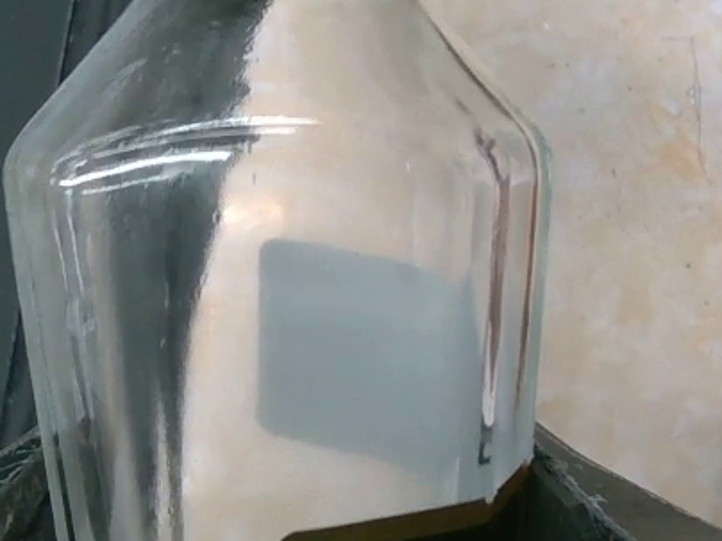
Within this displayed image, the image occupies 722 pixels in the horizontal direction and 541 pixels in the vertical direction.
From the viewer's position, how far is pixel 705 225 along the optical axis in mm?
323

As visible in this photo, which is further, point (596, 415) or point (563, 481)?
point (596, 415)

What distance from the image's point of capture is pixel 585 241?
12.71 inches

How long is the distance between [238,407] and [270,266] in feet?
0.058

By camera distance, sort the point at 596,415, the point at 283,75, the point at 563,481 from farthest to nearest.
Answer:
the point at 596,415, the point at 563,481, the point at 283,75

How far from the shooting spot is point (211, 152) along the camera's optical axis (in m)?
0.078

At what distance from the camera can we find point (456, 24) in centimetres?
32.9

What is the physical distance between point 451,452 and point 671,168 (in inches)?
10.43

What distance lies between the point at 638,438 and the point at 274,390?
26.6cm

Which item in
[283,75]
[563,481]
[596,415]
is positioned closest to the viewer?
[283,75]

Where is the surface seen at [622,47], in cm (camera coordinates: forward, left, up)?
(32.8, -10.8, 9.2)

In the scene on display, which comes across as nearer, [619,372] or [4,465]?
[4,465]

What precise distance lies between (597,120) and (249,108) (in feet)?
0.899

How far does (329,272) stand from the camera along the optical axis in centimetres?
8.4

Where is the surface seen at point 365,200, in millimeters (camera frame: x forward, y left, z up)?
(82, 0, 7)

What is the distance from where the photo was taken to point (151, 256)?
8.1 centimetres

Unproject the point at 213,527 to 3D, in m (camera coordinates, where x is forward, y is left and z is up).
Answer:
(0.092, 0.018, -0.031)

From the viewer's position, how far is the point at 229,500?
0.091m

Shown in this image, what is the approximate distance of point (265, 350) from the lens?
0.086 meters

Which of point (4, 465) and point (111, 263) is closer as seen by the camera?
point (111, 263)

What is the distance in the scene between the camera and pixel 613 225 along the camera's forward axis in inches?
12.72

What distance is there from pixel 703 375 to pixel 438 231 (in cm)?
27.1

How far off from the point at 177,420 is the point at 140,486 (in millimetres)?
11
